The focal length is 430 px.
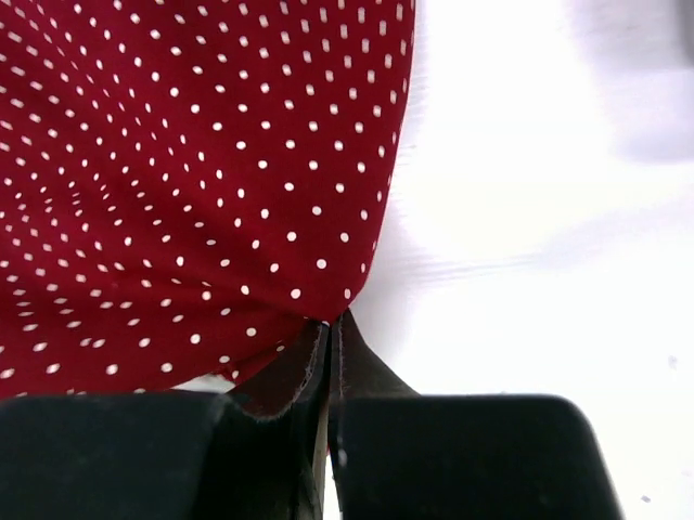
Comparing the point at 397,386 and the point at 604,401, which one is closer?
the point at 397,386

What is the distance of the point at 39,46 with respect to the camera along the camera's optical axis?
0.211 m

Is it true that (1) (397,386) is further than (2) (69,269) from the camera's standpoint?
No

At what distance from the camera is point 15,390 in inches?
7.19

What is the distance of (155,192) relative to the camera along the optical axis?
20.6 cm

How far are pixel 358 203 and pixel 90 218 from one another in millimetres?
129

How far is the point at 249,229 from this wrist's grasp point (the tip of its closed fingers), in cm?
6.9

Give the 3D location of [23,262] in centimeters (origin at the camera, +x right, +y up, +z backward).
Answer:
(-15.7, 0.0, -20.4)

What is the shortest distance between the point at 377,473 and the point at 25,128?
0.260 meters

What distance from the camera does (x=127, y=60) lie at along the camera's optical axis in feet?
0.658

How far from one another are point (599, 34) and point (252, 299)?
21.5 cm

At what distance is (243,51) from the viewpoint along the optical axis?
0.203 metres

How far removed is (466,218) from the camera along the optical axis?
224 millimetres

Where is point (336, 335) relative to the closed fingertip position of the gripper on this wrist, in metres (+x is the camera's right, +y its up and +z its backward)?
(0.002, 0.000, 0.035)

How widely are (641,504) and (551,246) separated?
0.502 feet

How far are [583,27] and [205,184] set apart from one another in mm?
202

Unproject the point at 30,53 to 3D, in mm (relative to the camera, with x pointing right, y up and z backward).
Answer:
(-159, 105, -212)

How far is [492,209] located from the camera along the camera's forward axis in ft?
0.731

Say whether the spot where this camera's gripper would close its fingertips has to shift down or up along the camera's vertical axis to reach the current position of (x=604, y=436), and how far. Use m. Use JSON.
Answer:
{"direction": "down", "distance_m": 0.075}

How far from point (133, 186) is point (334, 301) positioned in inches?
4.51

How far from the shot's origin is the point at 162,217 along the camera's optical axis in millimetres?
202

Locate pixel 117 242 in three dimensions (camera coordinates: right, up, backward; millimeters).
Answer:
(-109, 10, -200)

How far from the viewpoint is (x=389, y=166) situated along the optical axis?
211mm

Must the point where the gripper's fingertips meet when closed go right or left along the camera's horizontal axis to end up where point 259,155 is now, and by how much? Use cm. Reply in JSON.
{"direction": "left", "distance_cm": 3.6}
